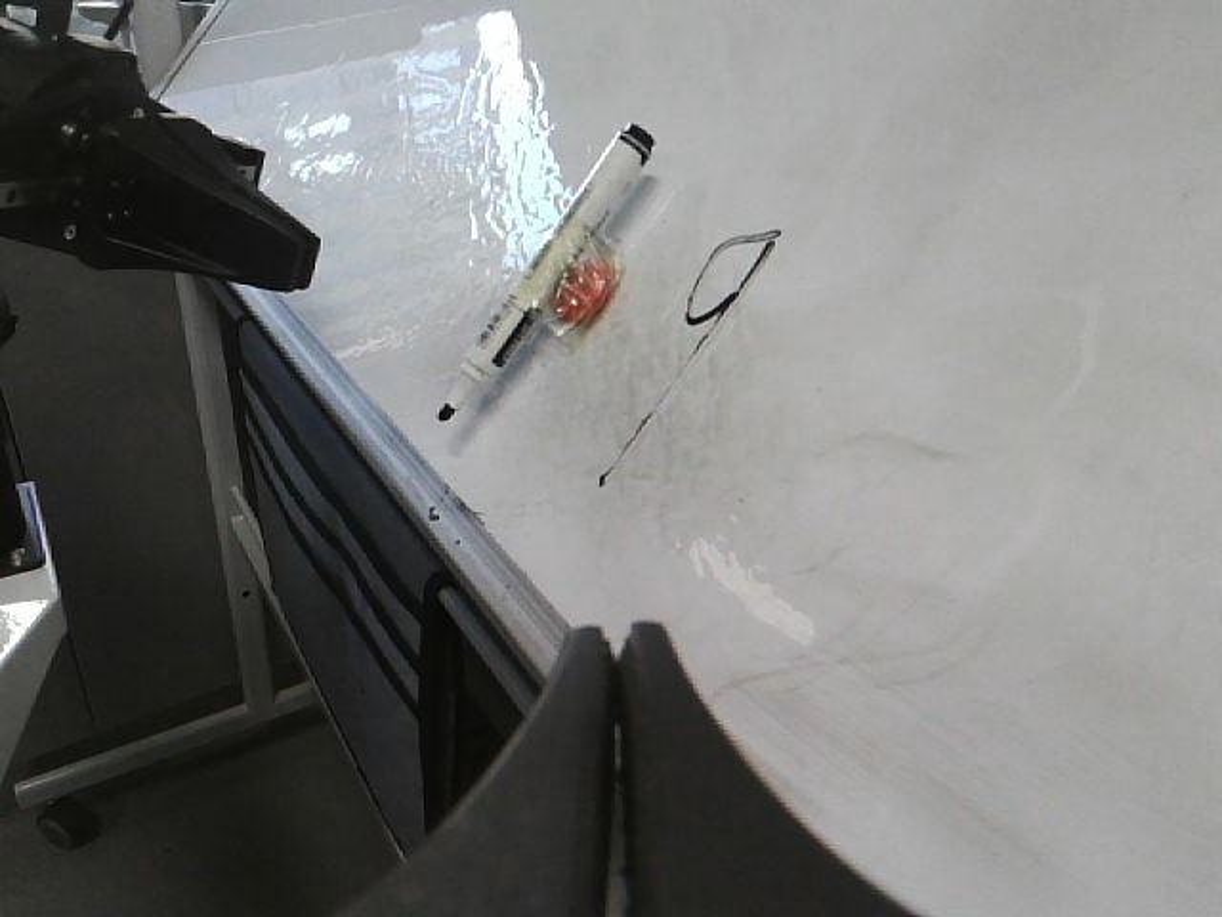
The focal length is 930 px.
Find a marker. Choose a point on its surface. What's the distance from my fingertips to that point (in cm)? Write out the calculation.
Where the fingertips would meet: pixel (623, 692), depth ≈ 11.7 cm
Marker: pixel (613, 176), depth ≈ 36.1 cm
Ahead = object depth - fingertip depth = 36.1 - 11.7 = 24.4 cm
Right of the fingertips ≈ -0.2 cm
Down from the fingertips ≈ -13.3 cm
Distance = √(ahead² + right² + down²) = √(24.4² + (-0.2)² + (-13.3)²) = 27.8 cm
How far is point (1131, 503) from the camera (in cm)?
22.4
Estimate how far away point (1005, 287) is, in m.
0.267
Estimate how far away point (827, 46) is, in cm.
34.8
